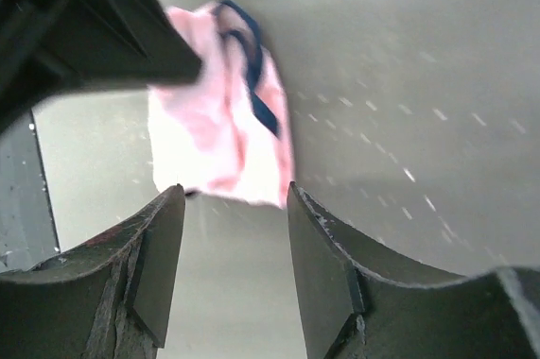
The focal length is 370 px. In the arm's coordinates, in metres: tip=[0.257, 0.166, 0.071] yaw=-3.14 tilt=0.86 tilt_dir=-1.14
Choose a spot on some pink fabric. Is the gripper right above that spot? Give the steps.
Pink fabric: pixel (212, 147)
Spot straight below the gripper: (276, 173)
Error right in the picture ≈ -0.032 m
Error up in the picture ≈ 0.013 m
Picture right, in the arm's axes = (cos(yaw), sin(yaw)) = (cos(-3.14), sin(-3.14)) = (-1.000, -0.002)
Picture up, in the arm's axes = (-sin(yaw), cos(yaw)) = (0.002, -1.000)
Move = error right * picture right + error up * picture up = -0.032 * (-1.000, -0.002) + 0.013 * (0.002, -1.000) = (0.032, -0.013) m
Goal = tip + move = (0.257, 0.166) + (0.032, -0.013) = (0.289, 0.153) m
Length of the move = sqrt(0.032^2 + (-0.013)^2) = 0.035 m
Lined up (within 0.02 m)? 0.035 >= 0.02, so no
